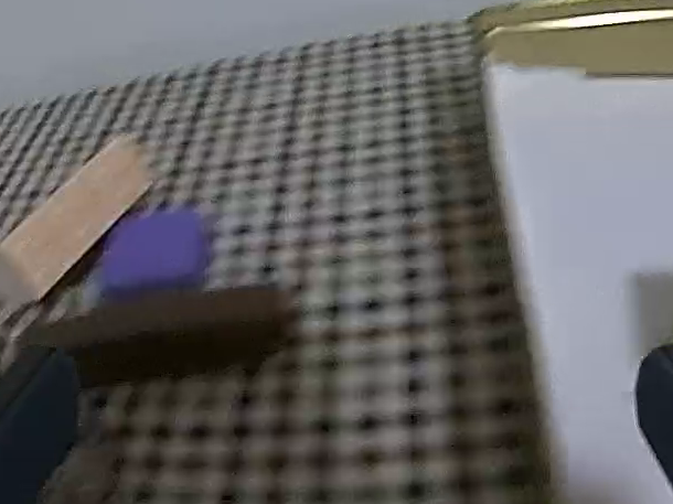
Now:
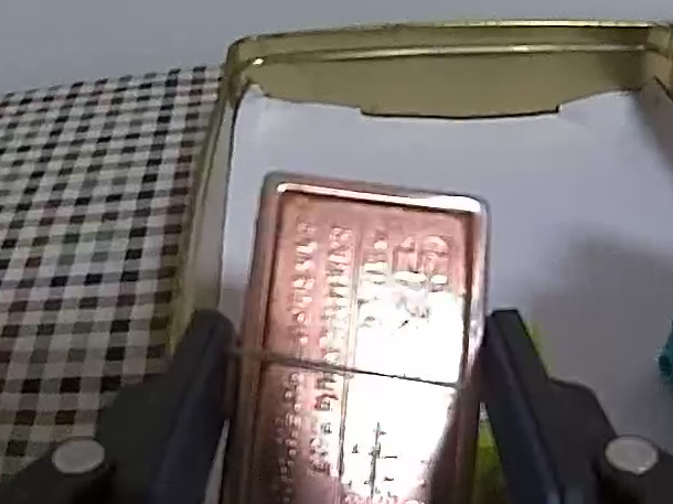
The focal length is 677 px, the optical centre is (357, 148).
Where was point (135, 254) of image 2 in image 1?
[408, 191]
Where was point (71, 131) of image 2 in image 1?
[313, 89]
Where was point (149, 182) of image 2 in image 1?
[405, 129]
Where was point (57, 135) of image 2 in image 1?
[300, 92]
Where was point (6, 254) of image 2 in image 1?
[278, 199]
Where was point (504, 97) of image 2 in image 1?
out of view
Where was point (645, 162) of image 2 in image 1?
out of view
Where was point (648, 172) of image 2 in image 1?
out of view
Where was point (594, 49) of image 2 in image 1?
out of view
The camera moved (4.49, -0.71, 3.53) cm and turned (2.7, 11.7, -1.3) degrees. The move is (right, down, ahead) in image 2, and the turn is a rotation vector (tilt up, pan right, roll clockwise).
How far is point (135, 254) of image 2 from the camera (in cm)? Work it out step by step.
Match in image 1: (408, 191)
Lens distortion: too large to triangulate
Estimated depth: about 23.3 cm
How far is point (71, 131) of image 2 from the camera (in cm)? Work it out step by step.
Match in image 1: (313, 89)
Lens distortion: too large to triangulate
Estimated depth: about 30.4 cm
